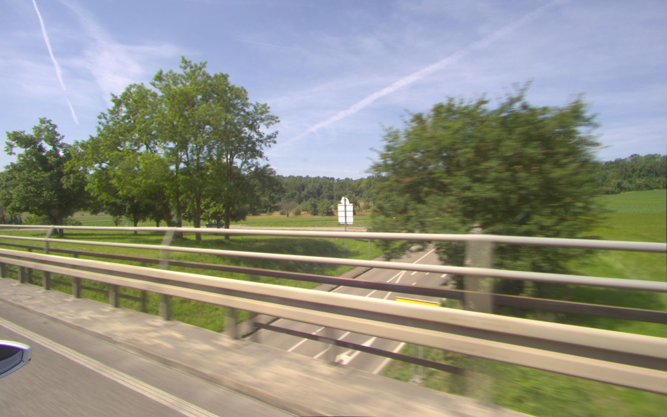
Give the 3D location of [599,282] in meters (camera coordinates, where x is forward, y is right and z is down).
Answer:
(15.24, 11.87, 2.92)

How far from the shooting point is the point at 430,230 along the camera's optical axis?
1115 cm

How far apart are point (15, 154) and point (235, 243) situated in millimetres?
25060

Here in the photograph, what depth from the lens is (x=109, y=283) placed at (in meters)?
5.13

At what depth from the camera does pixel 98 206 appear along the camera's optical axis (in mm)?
41785

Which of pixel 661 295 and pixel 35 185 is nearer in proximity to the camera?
pixel 661 295

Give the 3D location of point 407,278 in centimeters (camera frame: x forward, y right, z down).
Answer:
(3001, 646, 534)

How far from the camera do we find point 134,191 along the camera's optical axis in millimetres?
29132

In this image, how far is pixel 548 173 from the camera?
9.90 m

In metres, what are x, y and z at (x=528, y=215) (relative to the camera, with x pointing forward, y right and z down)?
(10.86, 6.20, 0.03)

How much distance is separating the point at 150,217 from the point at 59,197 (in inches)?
887

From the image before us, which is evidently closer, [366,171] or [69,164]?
[366,171]

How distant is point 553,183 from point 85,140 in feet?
120

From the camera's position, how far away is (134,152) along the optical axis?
3201 cm

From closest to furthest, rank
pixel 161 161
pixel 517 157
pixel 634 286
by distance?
pixel 517 157 < pixel 634 286 < pixel 161 161

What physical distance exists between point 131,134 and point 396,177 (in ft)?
97.4

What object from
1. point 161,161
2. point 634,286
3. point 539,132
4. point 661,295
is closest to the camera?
point 539,132

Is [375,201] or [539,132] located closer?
[539,132]

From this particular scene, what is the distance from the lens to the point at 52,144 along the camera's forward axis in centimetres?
3617

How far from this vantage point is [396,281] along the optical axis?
28.8m

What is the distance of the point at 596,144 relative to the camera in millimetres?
11500

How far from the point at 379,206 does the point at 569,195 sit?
6324 millimetres

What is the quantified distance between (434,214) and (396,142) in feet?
8.90
